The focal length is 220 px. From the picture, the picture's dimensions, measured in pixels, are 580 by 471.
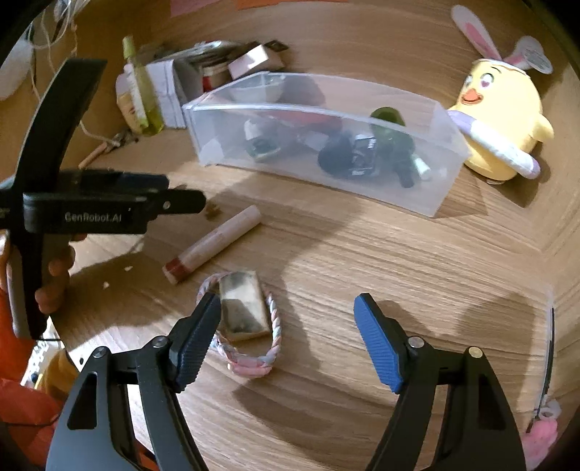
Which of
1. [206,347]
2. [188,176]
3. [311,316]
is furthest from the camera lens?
[188,176]

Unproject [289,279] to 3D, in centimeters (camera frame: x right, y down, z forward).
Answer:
(0.2, 2.5, 14.5)

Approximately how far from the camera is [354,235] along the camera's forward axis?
6.45 inches

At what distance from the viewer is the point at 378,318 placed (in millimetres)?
86

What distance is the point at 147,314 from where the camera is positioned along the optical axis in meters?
0.129

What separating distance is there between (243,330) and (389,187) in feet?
0.506

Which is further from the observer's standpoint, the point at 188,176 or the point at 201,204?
the point at 188,176

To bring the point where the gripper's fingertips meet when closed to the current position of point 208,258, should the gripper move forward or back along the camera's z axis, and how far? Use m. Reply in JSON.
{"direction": "forward", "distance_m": 0.023}

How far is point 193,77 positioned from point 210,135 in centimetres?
19.5

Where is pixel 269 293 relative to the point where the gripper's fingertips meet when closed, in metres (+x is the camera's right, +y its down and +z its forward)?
(-0.011, -0.004, 0.006)

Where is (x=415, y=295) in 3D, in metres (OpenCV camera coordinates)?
(0.087, 0.037, 0.129)

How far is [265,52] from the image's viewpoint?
0.856 ft

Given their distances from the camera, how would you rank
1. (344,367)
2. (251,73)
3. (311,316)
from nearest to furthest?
(344,367)
(311,316)
(251,73)

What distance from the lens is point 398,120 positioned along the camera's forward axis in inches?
7.60

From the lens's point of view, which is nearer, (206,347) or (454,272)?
(206,347)

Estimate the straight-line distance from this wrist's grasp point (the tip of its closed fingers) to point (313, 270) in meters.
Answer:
0.030

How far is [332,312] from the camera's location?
128mm

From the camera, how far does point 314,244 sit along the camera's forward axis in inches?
6.33

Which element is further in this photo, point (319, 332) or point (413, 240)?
point (413, 240)

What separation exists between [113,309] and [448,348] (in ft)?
0.790

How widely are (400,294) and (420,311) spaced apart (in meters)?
0.019

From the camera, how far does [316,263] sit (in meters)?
0.151

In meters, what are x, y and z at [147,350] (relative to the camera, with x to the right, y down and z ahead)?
(-0.050, 0.040, 0.063)

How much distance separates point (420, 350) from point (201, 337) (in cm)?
8.6

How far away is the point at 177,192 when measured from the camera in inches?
5.61

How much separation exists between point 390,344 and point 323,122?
149 millimetres

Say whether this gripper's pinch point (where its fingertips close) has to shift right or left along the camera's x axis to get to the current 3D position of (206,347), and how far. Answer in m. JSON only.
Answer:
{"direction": "left", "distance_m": 0.036}
